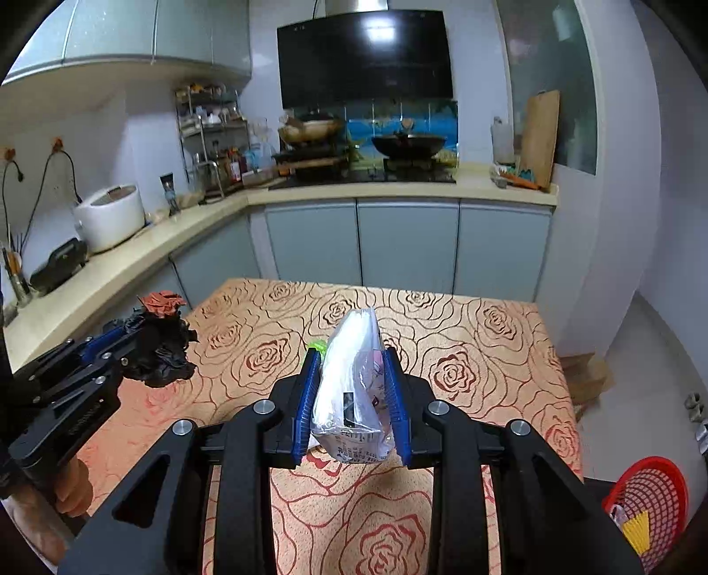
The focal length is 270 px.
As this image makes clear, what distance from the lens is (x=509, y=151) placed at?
104.8cm

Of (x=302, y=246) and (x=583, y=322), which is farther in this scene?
(x=302, y=246)

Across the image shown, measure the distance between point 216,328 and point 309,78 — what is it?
1264mm

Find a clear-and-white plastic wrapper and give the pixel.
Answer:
(354, 393)

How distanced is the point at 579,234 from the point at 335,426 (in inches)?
36.26

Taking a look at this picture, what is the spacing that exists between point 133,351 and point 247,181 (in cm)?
125.0

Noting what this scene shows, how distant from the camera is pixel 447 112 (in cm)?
110.5

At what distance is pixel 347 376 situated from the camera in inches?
3.93

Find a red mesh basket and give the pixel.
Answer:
[651,504]

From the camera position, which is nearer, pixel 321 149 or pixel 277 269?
pixel 321 149

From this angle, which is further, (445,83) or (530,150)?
(445,83)

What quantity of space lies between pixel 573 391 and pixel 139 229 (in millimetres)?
1679

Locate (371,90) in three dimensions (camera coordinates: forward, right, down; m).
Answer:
(1.048, 0.094, -0.957)

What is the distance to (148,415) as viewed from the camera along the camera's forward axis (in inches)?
10.58

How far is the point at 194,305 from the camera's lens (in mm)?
735

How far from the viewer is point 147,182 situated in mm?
820

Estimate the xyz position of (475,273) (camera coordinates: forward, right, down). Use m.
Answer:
(0.964, 0.469, -0.065)

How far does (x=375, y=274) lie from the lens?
1.047 m

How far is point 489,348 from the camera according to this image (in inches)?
13.49
